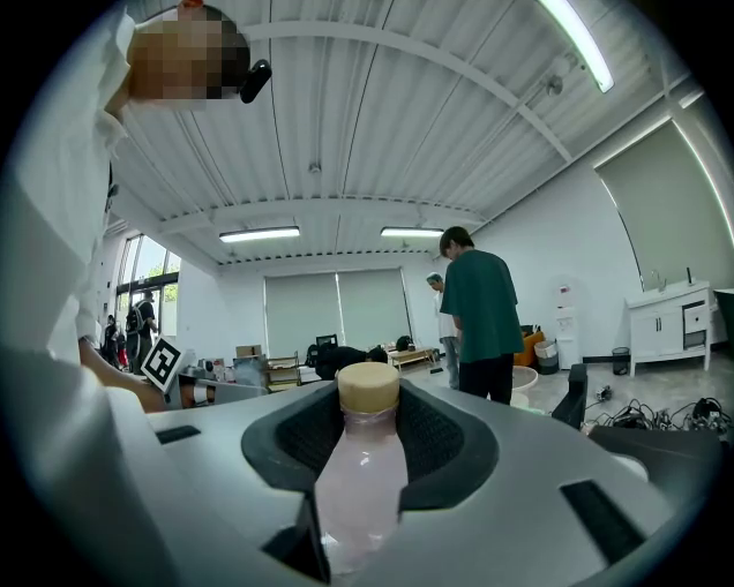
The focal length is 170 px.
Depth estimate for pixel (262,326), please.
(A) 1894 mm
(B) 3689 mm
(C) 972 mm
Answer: B
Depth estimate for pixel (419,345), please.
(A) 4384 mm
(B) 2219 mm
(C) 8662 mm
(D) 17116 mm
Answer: A
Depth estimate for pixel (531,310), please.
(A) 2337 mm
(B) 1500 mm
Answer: A
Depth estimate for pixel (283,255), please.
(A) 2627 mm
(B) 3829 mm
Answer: B
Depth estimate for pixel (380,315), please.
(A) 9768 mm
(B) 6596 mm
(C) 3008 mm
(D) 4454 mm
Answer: D
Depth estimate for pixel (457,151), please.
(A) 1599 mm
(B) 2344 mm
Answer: A
